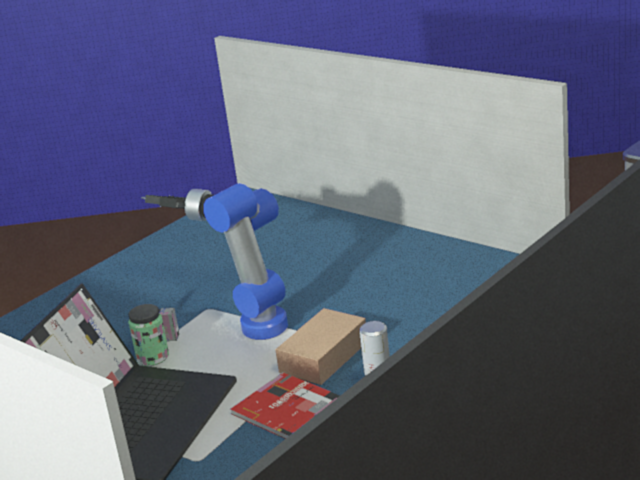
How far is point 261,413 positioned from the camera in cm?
225.9

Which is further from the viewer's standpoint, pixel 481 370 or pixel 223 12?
pixel 223 12

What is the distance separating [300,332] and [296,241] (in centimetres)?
56.3

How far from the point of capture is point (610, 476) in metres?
2.575

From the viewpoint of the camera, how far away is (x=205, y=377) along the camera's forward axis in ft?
7.876

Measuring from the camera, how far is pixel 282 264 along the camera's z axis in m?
2.849

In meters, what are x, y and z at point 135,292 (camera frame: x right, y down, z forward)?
(-0.449, 0.128, 2.806)

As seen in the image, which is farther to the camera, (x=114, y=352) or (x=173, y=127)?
(x=173, y=127)

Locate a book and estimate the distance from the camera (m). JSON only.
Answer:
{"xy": [283, 405], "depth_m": 2.275}

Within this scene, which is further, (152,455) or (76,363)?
(76,363)

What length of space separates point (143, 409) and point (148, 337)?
189 millimetres

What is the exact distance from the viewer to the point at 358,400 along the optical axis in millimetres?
1748

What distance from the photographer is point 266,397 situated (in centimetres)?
230.7

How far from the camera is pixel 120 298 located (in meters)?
2.787

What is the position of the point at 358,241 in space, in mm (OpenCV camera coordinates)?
(97, 4, 2914)

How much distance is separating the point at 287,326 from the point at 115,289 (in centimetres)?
51.1

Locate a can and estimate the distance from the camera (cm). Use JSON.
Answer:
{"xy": [374, 344], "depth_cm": 225.6}

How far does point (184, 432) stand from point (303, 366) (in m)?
0.282

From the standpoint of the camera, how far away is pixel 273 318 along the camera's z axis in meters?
2.542
